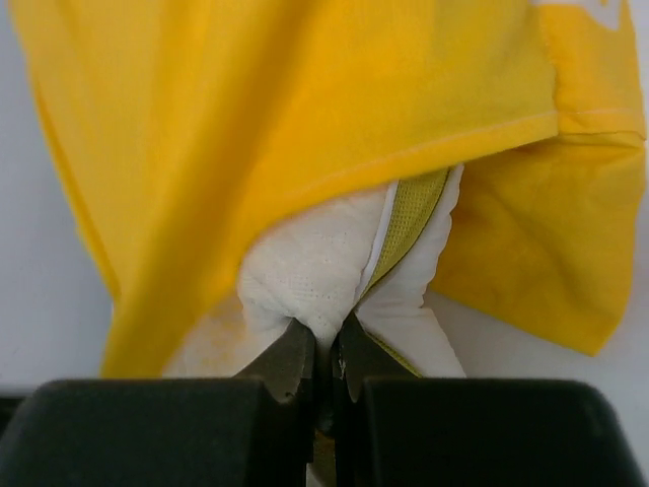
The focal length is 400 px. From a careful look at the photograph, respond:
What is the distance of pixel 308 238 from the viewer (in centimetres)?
11.3

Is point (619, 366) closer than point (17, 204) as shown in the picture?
Yes

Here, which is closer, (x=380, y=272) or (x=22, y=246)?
(x=380, y=272)

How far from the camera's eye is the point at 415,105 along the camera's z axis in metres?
0.105

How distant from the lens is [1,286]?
31.6cm

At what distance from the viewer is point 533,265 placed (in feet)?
0.557

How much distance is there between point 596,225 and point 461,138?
0.079 meters

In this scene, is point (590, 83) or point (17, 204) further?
point (17, 204)

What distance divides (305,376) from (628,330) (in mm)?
153

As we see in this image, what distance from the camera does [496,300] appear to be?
0.613ft

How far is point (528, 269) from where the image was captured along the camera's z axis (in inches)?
6.77

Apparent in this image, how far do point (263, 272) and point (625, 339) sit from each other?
153 mm

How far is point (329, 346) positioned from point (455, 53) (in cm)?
8.5

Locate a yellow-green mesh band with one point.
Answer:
[411,218]

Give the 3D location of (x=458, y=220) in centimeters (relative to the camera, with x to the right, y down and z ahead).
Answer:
(5.8, -1.1, 17.8)

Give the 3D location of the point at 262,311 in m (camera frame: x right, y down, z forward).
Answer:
(-0.020, 0.020, 0.121)

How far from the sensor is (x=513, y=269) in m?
0.176

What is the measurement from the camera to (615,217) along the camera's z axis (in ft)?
0.469
